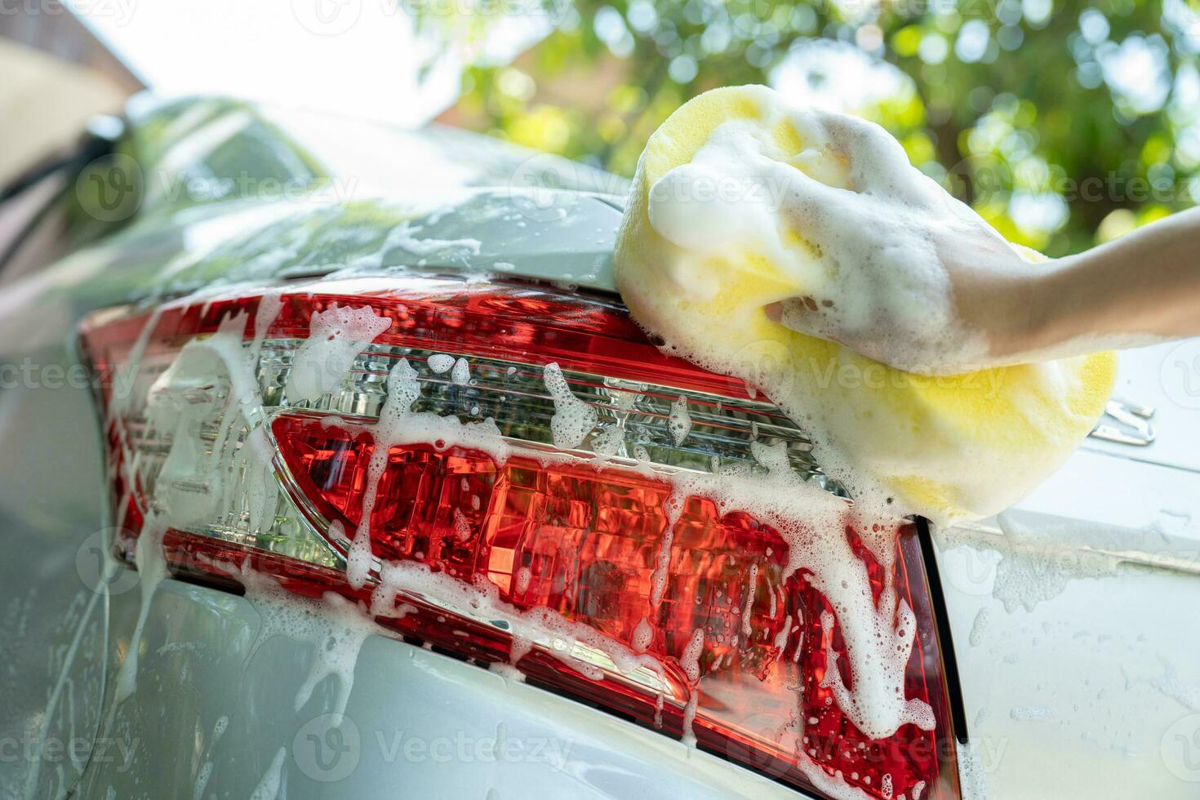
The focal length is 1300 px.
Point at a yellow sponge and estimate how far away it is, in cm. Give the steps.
Location: (828, 378)
Edges: (633, 194), (1033, 486)
Apparent size = sqrt((1033 - 633)^2 + (486 - 194)^2) = 495 px
True size: about 20.0 cm
Distance from the camera = focal length * true size / apparent size = 1300 * 20.0 / 495 = 52.5 cm
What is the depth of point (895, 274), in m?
0.52
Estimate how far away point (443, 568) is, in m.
0.53
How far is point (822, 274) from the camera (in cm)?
52.5
